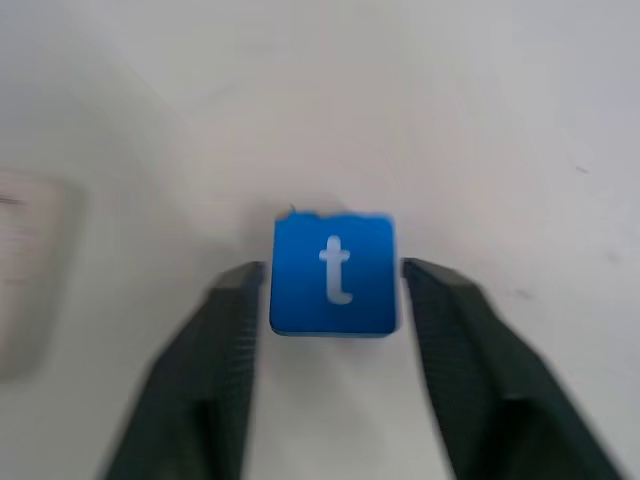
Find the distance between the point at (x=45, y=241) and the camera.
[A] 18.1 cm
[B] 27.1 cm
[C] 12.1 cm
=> [C] 12.1 cm
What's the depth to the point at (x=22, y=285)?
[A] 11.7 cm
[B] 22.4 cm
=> [A] 11.7 cm
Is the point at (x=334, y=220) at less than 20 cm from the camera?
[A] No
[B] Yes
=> [B] Yes
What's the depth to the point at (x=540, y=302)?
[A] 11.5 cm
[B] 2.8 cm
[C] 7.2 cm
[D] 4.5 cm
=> [A] 11.5 cm
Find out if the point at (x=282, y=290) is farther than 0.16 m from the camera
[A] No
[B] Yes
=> [A] No
